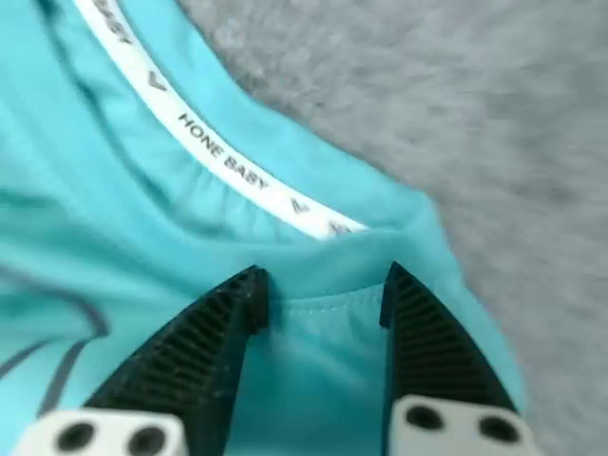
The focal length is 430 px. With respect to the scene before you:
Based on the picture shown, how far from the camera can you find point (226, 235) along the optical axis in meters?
0.130

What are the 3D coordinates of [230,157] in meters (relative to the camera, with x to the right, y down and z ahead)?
(-0.020, -0.019, 0.127)

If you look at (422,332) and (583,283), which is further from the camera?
(583,283)

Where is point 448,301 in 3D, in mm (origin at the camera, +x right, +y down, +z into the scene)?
(46, 25, 133)

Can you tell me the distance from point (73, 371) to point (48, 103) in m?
0.078

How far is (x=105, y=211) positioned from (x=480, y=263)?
0.118 meters

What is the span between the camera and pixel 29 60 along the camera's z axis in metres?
0.118

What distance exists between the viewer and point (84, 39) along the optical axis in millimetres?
118

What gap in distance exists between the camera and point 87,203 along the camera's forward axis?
0.127 metres

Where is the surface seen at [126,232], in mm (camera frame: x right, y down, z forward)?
(-51, 3, 130)

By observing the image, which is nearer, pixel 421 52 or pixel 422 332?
pixel 422 332

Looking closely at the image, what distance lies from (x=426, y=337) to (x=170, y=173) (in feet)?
0.273

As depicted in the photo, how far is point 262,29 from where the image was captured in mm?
122

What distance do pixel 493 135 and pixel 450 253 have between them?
0.125 feet

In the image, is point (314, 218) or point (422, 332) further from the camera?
point (314, 218)

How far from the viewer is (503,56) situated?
0.127 metres

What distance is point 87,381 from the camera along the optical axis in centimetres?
12.8

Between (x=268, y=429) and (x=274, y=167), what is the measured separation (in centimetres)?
8.1

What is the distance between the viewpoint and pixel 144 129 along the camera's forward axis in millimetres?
125

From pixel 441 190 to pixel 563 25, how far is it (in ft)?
0.192

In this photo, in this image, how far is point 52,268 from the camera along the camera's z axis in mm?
130
